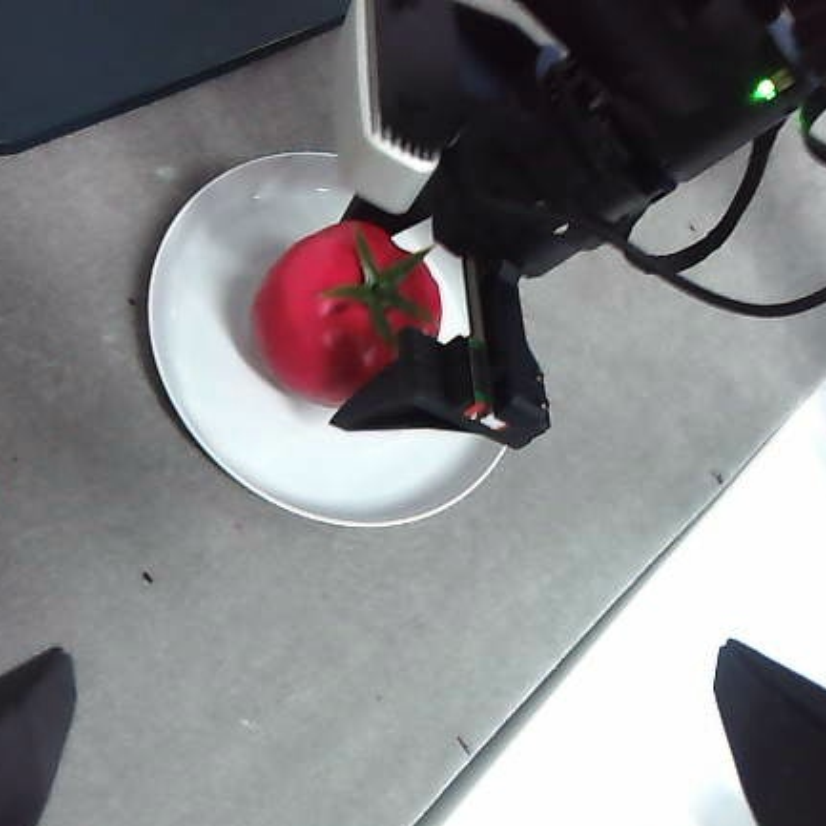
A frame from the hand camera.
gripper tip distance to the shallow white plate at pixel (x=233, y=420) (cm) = 27.9
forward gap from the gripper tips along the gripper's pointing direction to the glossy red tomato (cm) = 25.4
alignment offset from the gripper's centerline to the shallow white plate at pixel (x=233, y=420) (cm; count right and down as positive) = [-7.5, 4.9]
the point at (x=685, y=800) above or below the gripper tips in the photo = below
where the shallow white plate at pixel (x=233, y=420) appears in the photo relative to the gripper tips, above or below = above
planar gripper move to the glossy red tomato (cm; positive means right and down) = [-2.7, -0.1]
